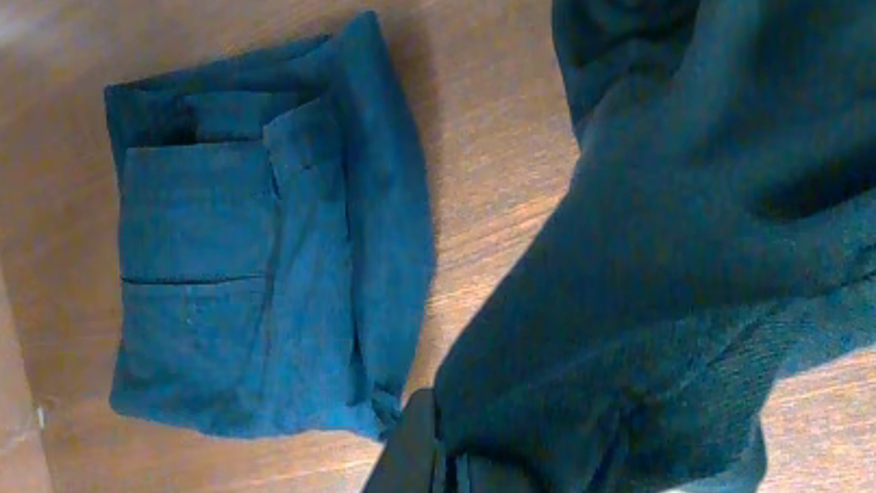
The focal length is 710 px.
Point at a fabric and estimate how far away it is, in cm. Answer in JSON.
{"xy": [277, 237], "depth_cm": 46.3}
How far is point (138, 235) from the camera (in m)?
0.505
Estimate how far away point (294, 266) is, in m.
0.432
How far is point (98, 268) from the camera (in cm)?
61.2
